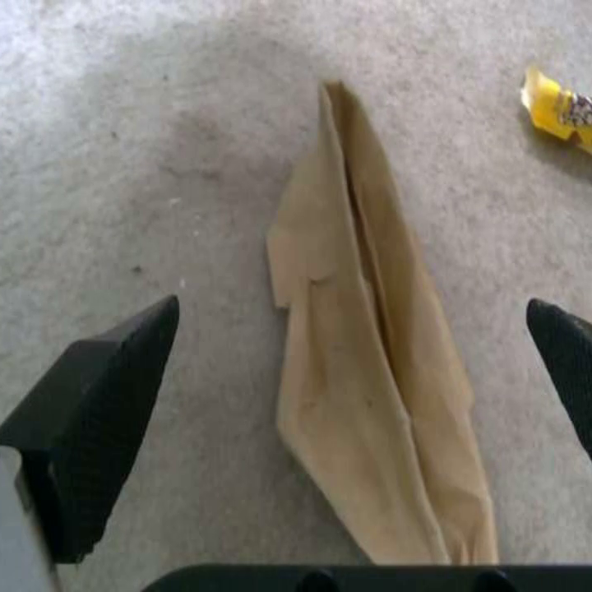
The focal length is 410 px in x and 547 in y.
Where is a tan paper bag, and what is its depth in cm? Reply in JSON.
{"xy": [376, 397], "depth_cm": 19.2}
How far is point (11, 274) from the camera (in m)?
0.21
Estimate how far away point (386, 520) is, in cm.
17.1
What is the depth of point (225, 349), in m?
0.21
